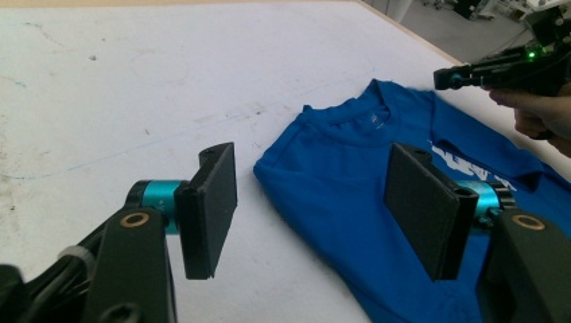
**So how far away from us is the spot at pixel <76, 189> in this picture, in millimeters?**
170 millimeters

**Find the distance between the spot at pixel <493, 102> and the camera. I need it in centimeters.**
44.9 centimeters

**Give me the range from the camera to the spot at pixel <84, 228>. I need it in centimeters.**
15.7 centimeters

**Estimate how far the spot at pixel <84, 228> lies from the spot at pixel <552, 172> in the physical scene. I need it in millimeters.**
446 millimeters

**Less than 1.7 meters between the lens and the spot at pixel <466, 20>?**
nope

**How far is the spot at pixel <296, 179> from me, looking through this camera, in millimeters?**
207 millimeters

